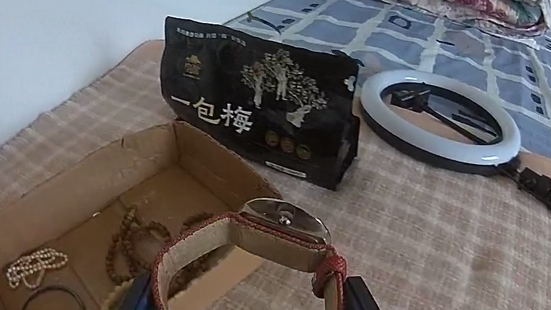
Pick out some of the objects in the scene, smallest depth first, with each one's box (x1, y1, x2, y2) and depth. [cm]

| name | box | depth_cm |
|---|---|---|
| black snack bag | [161, 17, 359, 190] | 38.2 |
| white ring light | [360, 70, 520, 174] | 42.9 |

